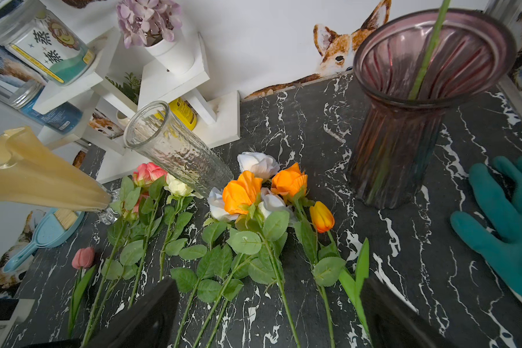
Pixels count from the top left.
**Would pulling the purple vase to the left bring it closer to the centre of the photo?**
yes

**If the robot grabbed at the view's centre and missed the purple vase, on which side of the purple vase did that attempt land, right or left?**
left

